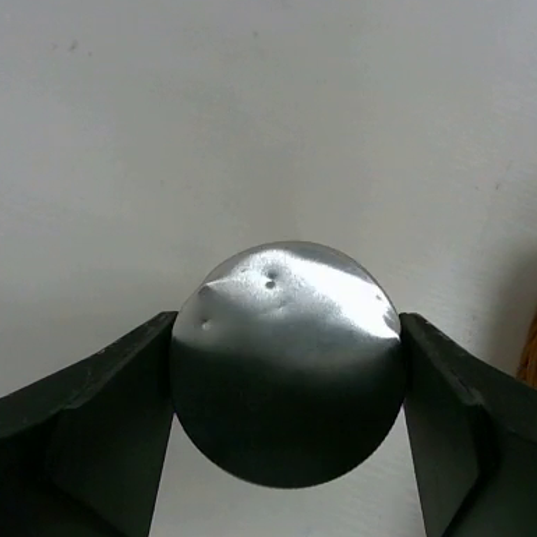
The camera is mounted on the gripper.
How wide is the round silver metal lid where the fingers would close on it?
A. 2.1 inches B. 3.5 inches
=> A
